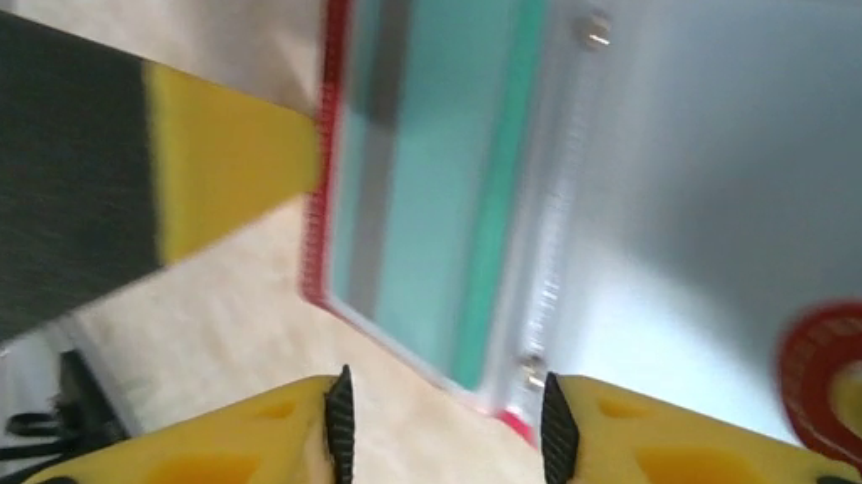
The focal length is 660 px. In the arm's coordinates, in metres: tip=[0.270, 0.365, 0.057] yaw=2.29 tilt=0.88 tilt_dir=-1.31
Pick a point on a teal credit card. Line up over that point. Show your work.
Teal credit card: pixel (446, 42)
Where the gripper would land: (612, 334)
Gap right in the image ≈ -0.040 m
Gap up in the image ≈ 0.055 m
Image right, in the arm's axes = (cos(yaw), sin(yaw)) = (cos(2.29), sin(2.29)) = (-0.659, 0.752)
Image up, in the arm's axes = (-sin(yaw), cos(yaw)) = (-0.752, -0.659)
Move = gap right × image right + gap up × image up = -0.040 × (-0.659, 0.752) + 0.055 × (-0.752, -0.659) = (-0.015, -0.066) m
Target = tip + move = (0.270, 0.365) + (-0.015, -0.066) = (0.255, 0.299) m
Length of the move = √((-0.015)² + (-0.066)²) = 0.068 m
Lined up to begin with (within 0.02 m)? 0.068 ≥ 0.02, so no
